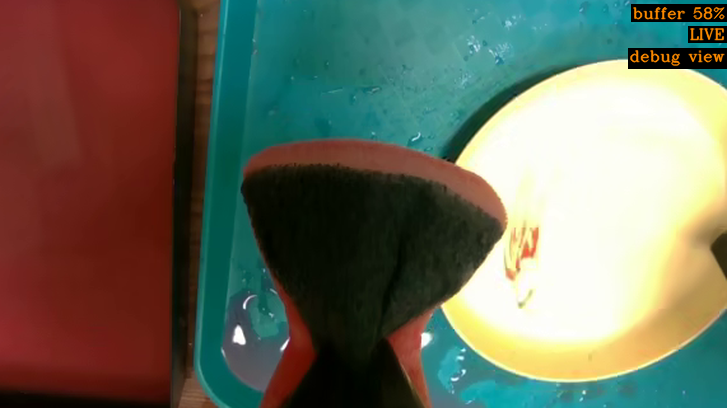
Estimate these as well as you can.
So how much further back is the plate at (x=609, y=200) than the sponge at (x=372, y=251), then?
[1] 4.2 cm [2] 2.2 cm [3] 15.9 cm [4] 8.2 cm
3
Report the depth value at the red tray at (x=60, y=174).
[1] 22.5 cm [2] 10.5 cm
1
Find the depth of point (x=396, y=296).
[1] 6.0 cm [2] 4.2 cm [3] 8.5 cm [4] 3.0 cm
3
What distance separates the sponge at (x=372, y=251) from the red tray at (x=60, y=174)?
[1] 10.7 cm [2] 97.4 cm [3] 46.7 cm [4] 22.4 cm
4
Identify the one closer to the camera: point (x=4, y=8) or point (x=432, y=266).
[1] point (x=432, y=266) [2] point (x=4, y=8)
1
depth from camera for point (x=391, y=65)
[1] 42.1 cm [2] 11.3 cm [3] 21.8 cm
3
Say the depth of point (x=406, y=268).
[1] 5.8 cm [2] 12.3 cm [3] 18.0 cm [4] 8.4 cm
4
